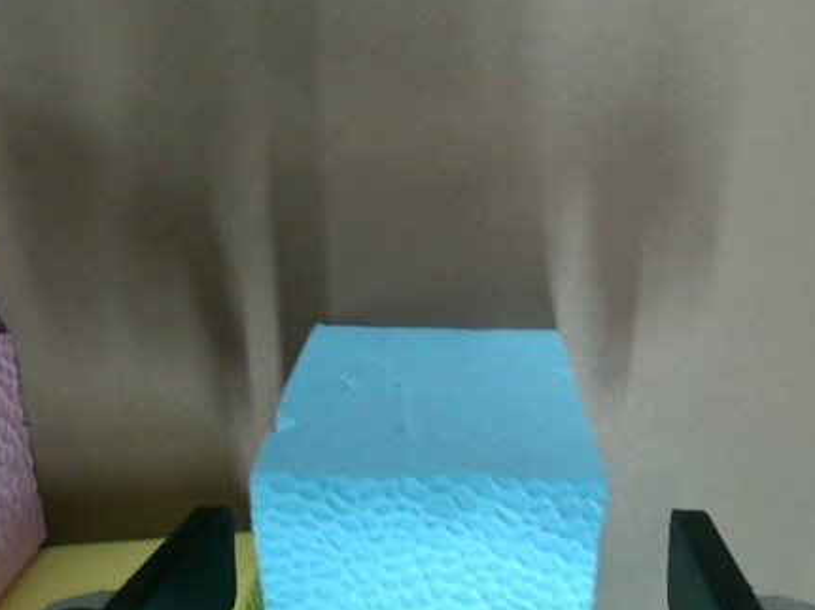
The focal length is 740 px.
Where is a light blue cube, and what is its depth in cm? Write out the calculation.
Position in the image: (432, 539)
Endpoints: (254, 523), (600, 523)
Apparent size = 600 - 254 = 346 px
Physical size ≈ 5.7 cm
Distance from the camera = focal length · physical size / apparent size = 740 · 5.7 / 346 = 12.2 cm
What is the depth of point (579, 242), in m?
0.171
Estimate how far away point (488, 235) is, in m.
0.169
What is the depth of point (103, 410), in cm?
17.9
